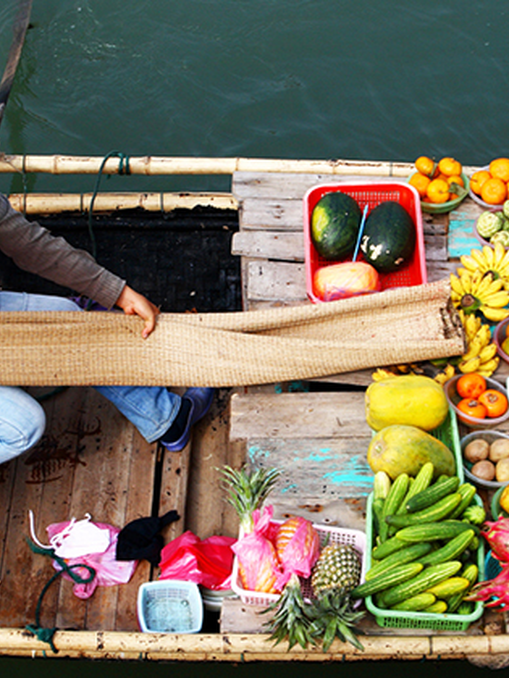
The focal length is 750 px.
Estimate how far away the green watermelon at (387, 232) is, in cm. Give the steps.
Opposite edges: (387, 200), (387, 272)
True span ≈ 35.1 cm
Span in the image = 272 - 200 = 72 px
Depth = focal length · true span / span in the image = 750 · 35.1 / 72 = 365.6 cm
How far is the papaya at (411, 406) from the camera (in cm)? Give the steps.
Opposite edges: (365, 403), (448, 404)
True span ≈ 34.6 cm
Span in the image = √((448 - 365)² + (404 - 403)²) = 83 px
Depth = focal length · true span / span in the image = 750 · 34.6 / 83 = 312.7 cm
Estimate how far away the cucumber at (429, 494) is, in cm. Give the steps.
Opposite edges: (406, 509), (459, 479)
True span ≈ 22.9 cm
Span in the image = √((459 - 406)² + (509 - 479)²) = 61 px
Depth = focal length · true span / span in the image = 750 · 22.9 / 61 = 281.6 cm
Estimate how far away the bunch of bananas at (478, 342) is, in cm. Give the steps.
Opposite edges: (473, 315), (473, 372)
True span ≈ 25.7 cm
Span in the image = 372 - 315 = 57 px
Depth = focal length · true span / span in the image = 750 · 25.7 / 57 = 338.2 cm
